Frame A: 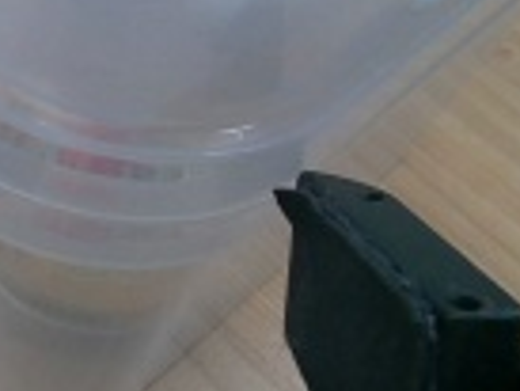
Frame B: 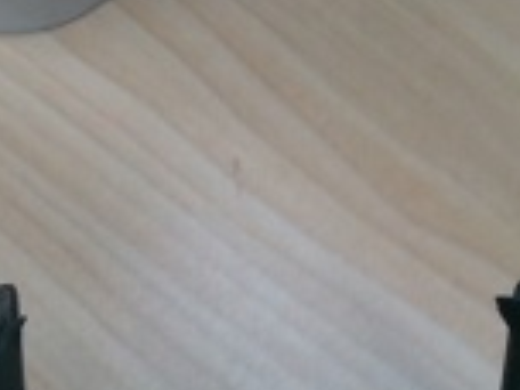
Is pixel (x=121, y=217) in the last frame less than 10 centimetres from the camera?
Nope
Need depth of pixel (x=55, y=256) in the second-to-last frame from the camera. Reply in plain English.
About 10.2 centimetres.
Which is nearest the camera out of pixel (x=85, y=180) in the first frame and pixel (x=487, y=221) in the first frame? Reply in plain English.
Pixel (x=85, y=180) in the first frame is closest.
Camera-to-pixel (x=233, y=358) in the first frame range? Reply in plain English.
Its depth is about 20.7 centimetres.
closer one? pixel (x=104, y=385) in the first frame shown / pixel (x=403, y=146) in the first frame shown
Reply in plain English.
Pixel (x=104, y=385) in the first frame shown, by the look of it.
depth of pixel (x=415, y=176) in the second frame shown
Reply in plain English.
It's 17.9 centimetres away.
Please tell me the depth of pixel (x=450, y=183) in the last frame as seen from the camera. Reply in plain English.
Somewhere near 18.1 centimetres.
